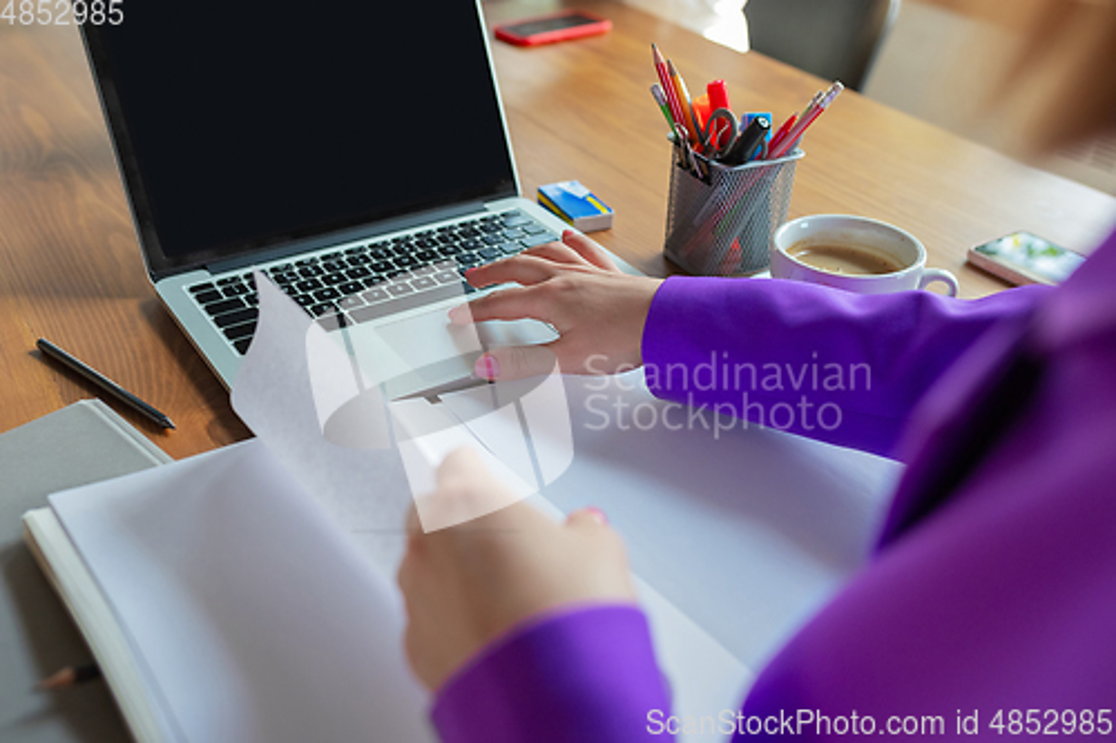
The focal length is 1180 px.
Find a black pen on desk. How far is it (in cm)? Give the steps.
Pixel: (103, 382)
Opposite edges: (36, 342), (172, 427)
Span in pixels = √((172 − 36)² + (427 − 342)²) = 160 px
Real span ≈ 9.9 cm
Distance = focal length × real span / span in pixels = 1180 × 9.9 / 160 = 73.0 cm
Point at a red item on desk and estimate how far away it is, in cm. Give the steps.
Pixel: (552, 27)
Opposite edges: (496, 34), (610, 21)
Span in pixels = √((610 − 496)² + (34 − 21)²) = 115 px
Real span ≈ 13.2 cm
Distance = focal length × real span / span in pixels = 1180 × 13.2 / 115 = 135.4 cm
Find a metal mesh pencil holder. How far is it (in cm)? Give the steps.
Pixel: (726, 215)
Opposite edges: (668, 257), (802, 155)
Span in pixels = √((802 − 668)² + (257 − 155)²) = 168 px
Real span ≈ 12.1 cm
Distance = focal length × real span / span in pixels = 1180 × 12.1 / 168 = 85.0 cm
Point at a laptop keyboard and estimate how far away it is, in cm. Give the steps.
Pixel: (373, 273)
Opposite edges: (208, 313), (552, 233)
Span in pixels = √((552 − 208)² + (313 − 233)²) = 353 px
Real span ≈ 24.2 cm
Distance = focal length × real span / span in pixels = 1180 × 24.2 / 353 = 80.9 cm
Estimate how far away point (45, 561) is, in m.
0.584
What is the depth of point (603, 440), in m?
0.695
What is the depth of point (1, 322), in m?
0.775
